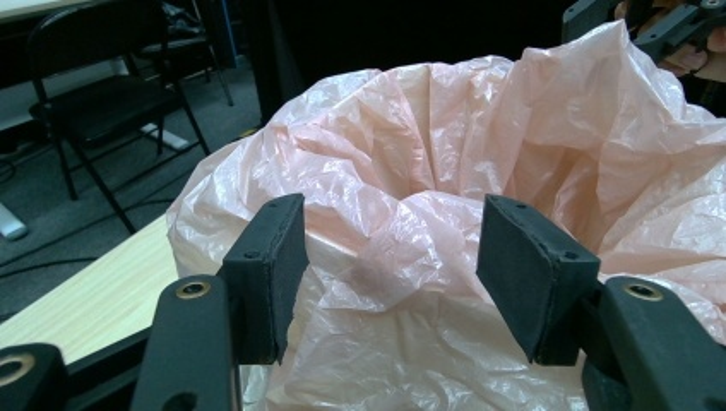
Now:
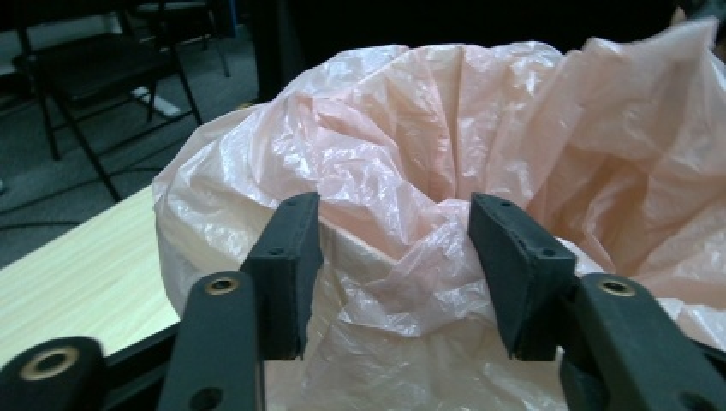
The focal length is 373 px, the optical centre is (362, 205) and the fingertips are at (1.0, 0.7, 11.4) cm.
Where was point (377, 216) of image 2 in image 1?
[342, 215]
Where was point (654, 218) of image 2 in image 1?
[608, 201]
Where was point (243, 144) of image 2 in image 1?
[233, 173]
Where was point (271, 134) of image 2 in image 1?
[253, 162]
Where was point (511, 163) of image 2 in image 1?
[479, 164]
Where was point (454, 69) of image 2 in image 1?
[423, 86]
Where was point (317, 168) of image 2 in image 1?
[293, 184]
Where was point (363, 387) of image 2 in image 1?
[345, 361]
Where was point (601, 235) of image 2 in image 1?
[572, 223]
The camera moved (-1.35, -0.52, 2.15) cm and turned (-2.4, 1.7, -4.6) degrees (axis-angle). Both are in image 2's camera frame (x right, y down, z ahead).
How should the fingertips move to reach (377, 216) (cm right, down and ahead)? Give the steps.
Same point in image 1: (342, 215)
Lens distortion: small
Corrected for the turn = (342, 215) rotated by (2.4, -1.7, 4.6) degrees = (331, 197)
Disparity in x = 331 - 377 = -46 px
Pixels from centre = 331 - 362 = -31 px
Depth = (focal length * move right - pixels from centre * move ahead) / disparity = (373 * (-1.35) - (-31) * 2.15) / (-46) = (-503.55 - (-66.65)) / (-46) = -436.9 / (-46) = 9.5 cm
Right of the camera = (x - centre x) * depth / focal length = (377 - 362) * 9.5 / 373 = 0.4 cm
Down from the camera = (y - centre y) * depth / focal length = (216 - 205) * 9.5 / 373 = 0.3 cm
From the fingertips = (right, down, depth) - fingertips = (0.4, 0.3, 9.5) - (1.0, 0.7, 11.4) = (-0.6, -0.4, -1.9) cm
Between the fingers? maybe
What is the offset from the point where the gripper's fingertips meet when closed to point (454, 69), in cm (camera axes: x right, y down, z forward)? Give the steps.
Same point in image 1: (423, 86)
Lens distortion: small
Corrected for the turn = (423, 86) rotated by (2.4, -1.7, 4.6) degrees = (423, 74)
Disparity in x = 423 - 454 = -31 px
Pixels from centre = 423 - 362 = 61 px
Depth = (focal length * move right - pixels from centre * move ahead) / disparity = (373 * (-1.35) - 61 * 2.15) / (-31) = (-503.55 - 131.15) / (-31) = -634.7 / (-31) = 20.5 cm
Right of the camera = (x - centre x) * depth / focal length = (454 - 362) * 20.5 / 373 = 5.1 cm
Down from the camera = (y - centre y) * depth / focal length = (69 - 205) * 20.5 / 373 = -7.5 cm
From the fingertips = (right, down, depth) - fingertips = (5.1, -7.5, 20.5) - (1.0, 0.7, 11.4) = (4.1, -8.2, 9.1) cm
Between the fingers? no
